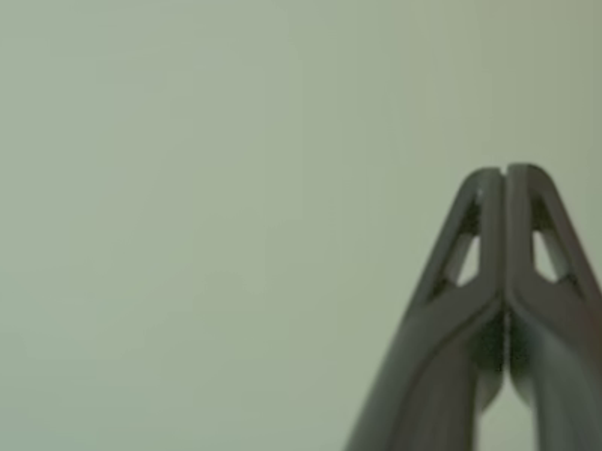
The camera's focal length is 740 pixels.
<question>Of point (x=449, y=36) and point (x=0, y=417), which lies nearer to the camera? Reply in plain English.</question>
<answer>That would be point (x=449, y=36).</answer>
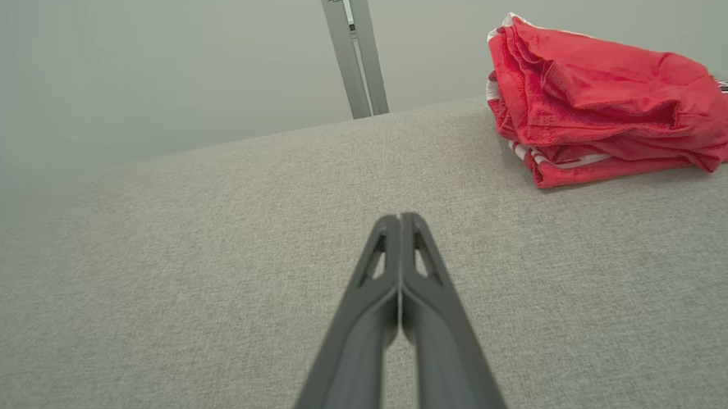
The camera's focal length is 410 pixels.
<question>Of point (x=331, y=245) and point (x=207, y=109), which lies nearer to the camera? Reply in plain English.</question>
<answer>That would be point (x=331, y=245).</answer>
